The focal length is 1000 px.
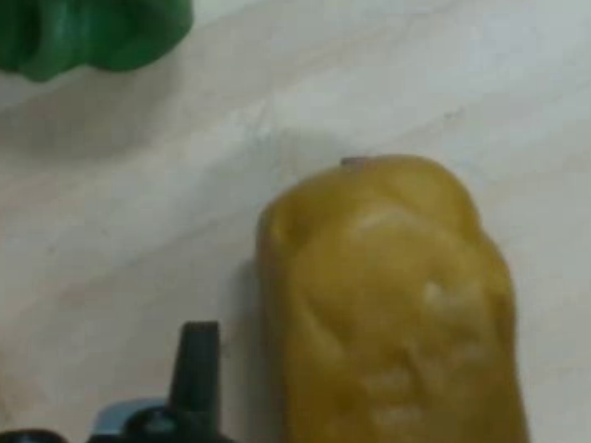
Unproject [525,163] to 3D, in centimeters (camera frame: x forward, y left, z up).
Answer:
(27.0, -6.1, 1.6)

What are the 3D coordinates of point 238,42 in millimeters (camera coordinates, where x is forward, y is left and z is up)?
(268, 15, 48)

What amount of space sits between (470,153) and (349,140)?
1.29 inches

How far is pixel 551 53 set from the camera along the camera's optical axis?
27.6 centimetres

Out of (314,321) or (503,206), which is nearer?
(314,321)

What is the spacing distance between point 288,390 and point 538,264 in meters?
0.086

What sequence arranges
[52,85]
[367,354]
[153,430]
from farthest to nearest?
[52,85]
[367,354]
[153,430]

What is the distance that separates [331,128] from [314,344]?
7.4cm

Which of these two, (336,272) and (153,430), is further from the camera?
(336,272)

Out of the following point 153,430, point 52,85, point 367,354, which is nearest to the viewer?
point 153,430

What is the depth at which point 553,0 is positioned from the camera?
279 mm

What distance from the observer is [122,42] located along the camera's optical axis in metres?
0.238

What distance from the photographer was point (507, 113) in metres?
0.272

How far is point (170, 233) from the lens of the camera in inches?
10.09

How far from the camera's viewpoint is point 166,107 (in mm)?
262

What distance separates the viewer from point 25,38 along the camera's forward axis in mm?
234

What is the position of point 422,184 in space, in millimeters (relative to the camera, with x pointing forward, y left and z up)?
(223, -28, 8)

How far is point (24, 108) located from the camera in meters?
0.258

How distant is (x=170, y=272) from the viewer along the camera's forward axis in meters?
0.255

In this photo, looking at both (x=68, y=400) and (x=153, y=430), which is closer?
(x=153, y=430)

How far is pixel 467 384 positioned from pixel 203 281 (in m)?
0.076
